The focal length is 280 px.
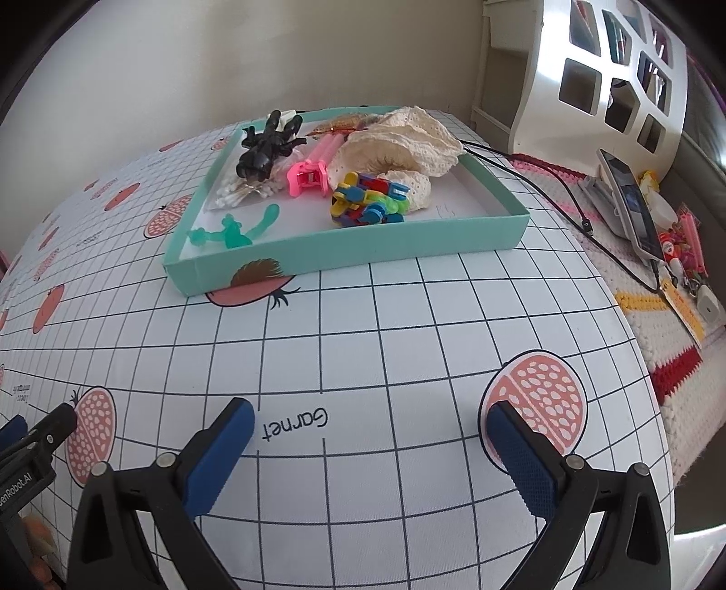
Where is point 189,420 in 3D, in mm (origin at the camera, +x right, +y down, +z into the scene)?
(-87, 48, 110)

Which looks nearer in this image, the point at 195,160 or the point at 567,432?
the point at 567,432

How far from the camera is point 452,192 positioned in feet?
0.70

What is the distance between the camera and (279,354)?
0.13 m

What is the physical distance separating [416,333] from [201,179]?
0.30m

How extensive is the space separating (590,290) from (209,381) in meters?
0.25

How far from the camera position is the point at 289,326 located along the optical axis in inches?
5.52

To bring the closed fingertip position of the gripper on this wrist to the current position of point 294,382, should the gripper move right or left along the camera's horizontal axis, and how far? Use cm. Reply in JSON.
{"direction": "left", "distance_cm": 3.5}

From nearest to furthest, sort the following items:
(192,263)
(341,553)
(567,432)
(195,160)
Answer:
(341,553)
(567,432)
(192,263)
(195,160)

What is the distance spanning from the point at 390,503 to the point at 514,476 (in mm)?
49

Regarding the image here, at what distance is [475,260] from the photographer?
16.9 centimetres

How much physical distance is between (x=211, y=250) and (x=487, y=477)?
0.699ft

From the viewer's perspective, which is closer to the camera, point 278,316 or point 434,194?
point 278,316

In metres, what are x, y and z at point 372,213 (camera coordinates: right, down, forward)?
(0.003, -0.057, 0.142)

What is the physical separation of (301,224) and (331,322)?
0.09 metres

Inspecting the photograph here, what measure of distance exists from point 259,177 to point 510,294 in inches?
7.53

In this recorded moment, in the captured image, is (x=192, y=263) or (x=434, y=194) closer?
(x=192, y=263)

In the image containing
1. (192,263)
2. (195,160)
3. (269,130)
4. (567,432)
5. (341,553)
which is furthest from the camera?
(195,160)

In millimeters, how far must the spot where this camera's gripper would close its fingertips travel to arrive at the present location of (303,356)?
37

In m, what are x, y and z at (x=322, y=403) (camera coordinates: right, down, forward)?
(-0.020, 0.036, 0.118)

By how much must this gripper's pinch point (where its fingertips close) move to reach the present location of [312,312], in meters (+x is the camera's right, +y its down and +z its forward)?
(-0.030, -0.041, 0.016)

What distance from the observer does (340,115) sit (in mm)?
307

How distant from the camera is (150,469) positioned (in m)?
0.05

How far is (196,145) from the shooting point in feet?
1.15

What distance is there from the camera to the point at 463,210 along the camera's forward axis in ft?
0.65

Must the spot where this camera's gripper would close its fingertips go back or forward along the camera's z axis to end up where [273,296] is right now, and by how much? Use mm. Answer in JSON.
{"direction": "forward", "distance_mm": 23}

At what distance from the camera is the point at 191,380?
12.1cm
